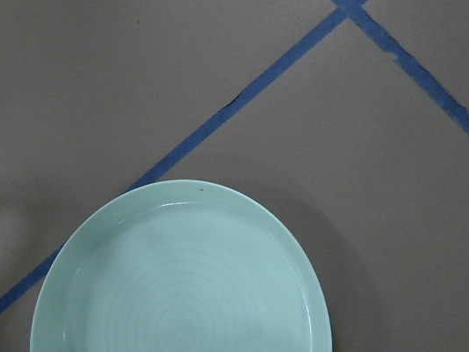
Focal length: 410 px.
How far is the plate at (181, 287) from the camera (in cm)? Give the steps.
Real span ≈ 17.5 cm
Opposite edges: (43, 285), (319, 285)
Span in pixels = 319 − 43 = 276 px
Depth = focal length × real span ÷ span in pixels = 410 × 17.5 ÷ 276 = 26.0 cm
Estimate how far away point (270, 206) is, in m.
0.254
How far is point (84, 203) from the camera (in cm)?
29.5
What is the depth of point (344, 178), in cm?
24.4
